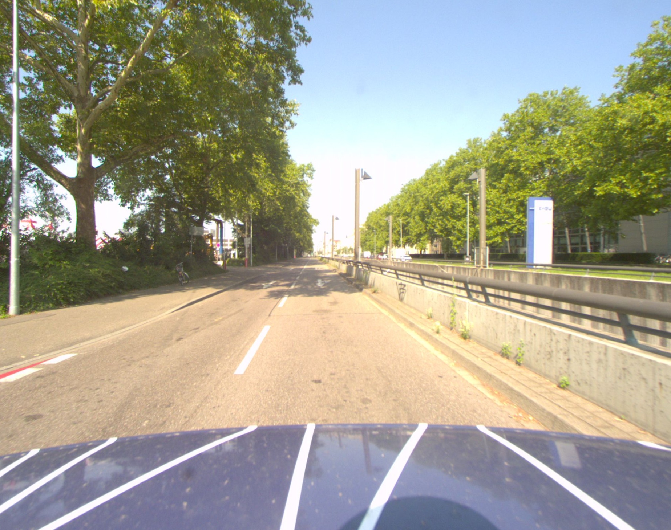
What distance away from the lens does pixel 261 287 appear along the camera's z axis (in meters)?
17.2

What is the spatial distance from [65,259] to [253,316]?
667 cm

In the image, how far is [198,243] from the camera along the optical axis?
21984 millimetres

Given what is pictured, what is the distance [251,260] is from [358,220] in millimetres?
23173

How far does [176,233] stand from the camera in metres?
18.1

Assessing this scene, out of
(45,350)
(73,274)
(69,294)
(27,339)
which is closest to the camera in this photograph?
(45,350)

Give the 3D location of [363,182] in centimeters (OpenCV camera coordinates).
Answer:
(164, -514, 2061)

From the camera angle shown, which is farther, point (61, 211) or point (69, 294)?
point (61, 211)

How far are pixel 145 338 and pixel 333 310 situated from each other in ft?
16.8

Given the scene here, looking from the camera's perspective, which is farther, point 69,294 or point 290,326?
point 69,294

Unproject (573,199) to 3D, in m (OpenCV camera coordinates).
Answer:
(19.51, -5.42, 28.73)

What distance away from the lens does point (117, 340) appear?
263 inches

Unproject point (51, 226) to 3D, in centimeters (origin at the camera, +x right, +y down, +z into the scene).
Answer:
(-914, -124, 997)

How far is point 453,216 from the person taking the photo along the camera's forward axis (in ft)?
161

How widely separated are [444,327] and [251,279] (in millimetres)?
16908

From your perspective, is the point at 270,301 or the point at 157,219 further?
the point at 157,219

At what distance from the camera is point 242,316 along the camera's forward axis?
9170mm

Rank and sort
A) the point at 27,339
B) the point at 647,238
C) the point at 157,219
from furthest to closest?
the point at 647,238 → the point at 157,219 → the point at 27,339

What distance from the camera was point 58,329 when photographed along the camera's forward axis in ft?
23.3

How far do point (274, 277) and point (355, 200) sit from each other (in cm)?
858

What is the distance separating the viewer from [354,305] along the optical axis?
1100 cm

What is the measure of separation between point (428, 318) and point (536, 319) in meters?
3.30

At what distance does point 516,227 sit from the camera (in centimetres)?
3332
